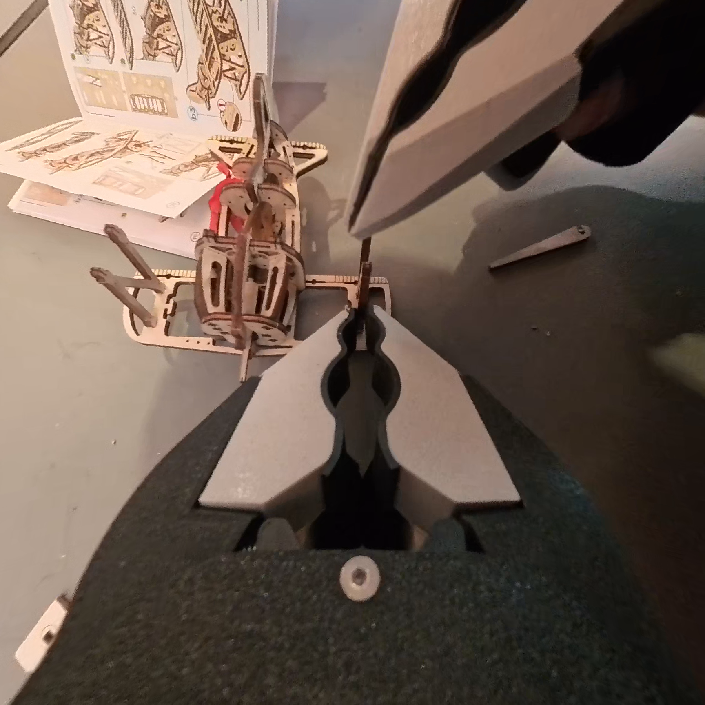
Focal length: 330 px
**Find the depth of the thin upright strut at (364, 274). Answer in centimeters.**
It's 14.4 cm away.

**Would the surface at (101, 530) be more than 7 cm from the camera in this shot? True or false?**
true

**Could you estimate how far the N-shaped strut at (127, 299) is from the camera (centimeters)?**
Depth: 14.2 cm.

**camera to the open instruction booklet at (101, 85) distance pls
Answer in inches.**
That's 9.4 in.

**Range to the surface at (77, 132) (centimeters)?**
Maybe 23.4 cm.

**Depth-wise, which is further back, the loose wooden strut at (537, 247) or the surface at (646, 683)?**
The loose wooden strut at (537, 247).

